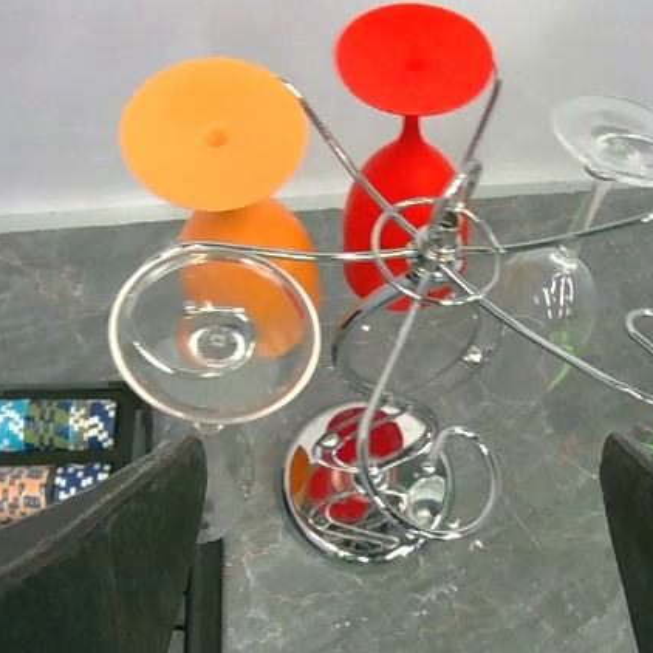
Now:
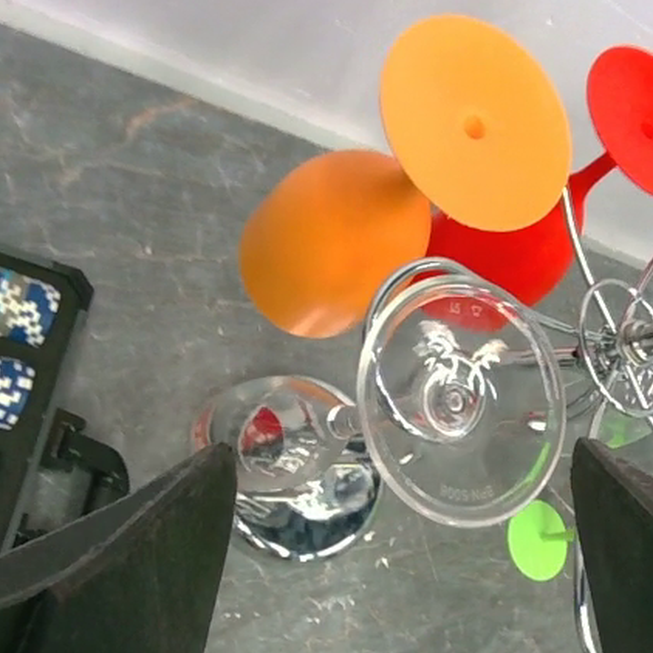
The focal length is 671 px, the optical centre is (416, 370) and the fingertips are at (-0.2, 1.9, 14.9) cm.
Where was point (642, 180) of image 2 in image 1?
[414, 107]
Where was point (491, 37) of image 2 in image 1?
[206, 66]
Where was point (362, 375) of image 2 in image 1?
[124, 345]
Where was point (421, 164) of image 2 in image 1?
[172, 185]
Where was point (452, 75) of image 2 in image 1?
[183, 108]
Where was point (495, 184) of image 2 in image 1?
[243, 172]
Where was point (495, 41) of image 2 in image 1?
[210, 66]
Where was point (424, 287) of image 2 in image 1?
[161, 268]
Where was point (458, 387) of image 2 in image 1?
[217, 329]
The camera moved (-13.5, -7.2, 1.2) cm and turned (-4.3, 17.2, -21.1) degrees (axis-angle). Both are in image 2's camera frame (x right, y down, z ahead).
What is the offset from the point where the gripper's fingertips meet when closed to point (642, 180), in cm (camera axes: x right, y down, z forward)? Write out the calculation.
Same point in image 1: (414, 107)
Lens distortion: small
Corrected for the turn = (414, 107) rotated by (4.3, -17.2, 21.1) degrees = (320, 21)
Shift in x = 320 - 642 = -322 px
Pixels from centre = 320 - 416 = -96 px
Depth = (focal length * move right - pixels from centre * move ahead) / shift = (671 * (-13.5) - (-96) * 1.2) / (-322) = (-9058.5 - (-115.2)) / (-322) = -8943.3 / (-322) = 27.8 cm
Right of the camera = (x - centre x) * depth / focal length = (642 - 416) * 27.8 / 671 = 9.4 cm
Down from the camera = (y - centre y) * depth / focal length = (180 - 370) * 27.8 / 671 = -7.9 cm
Offset = (right, down, depth) - fingertips = (9.4, -7.9, 27.8) - (-0.2, 1.9, 14.9) = (9.6, -9.8, 12.9) cm
Would closing now pinch that exact spot? no
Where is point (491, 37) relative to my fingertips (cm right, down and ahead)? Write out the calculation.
Same point in image 1: (206, 66)
Lens distortion: small
Corrected for the turn = (206, 66) rotated by (4.3, -17.2, 21.1) degrees = (110, -147)
Shift in x = 110 - 491 = -381 px
Pixels from centre = 110 - 416 = -306 px
Depth = (focal length * move right - pixels from centre * move ahead) / shift = (671 * (-13.5) - (-306) * 1.2) / (-381) = (-9058.5 - (-367.2)) / (-381) = -8691.3 / (-381) = 22.8 cm
Right of the camera = (x - centre x) * depth / focal length = (491 - 416) * 22.8 / 671 = 2.5 cm
Down from the camera = (y - centre y) * depth / focal length = (37 - 370) * 22.8 / 671 = -11.3 cm
Offset = (right, down, depth) - fingertips = (2.5, -11.3, 22.8) - (-0.2, 1.9, 14.9) = (2.7, -13.2, 7.9) cm
Would closing now pinch that exact spot? no
